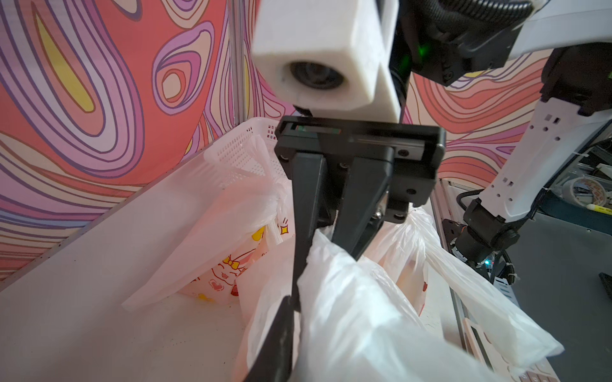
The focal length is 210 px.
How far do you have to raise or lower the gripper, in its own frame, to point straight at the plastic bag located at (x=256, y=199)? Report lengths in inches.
You'd move 2.4 inches down.
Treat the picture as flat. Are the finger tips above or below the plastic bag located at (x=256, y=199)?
In the picture, the finger tips are below the plastic bag located at (x=256, y=199).
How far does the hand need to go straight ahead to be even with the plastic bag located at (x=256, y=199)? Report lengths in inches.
The plastic bag located at (x=256, y=199): 7.8 inches.
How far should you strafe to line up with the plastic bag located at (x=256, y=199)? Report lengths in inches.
2.8 inches left, more or less.
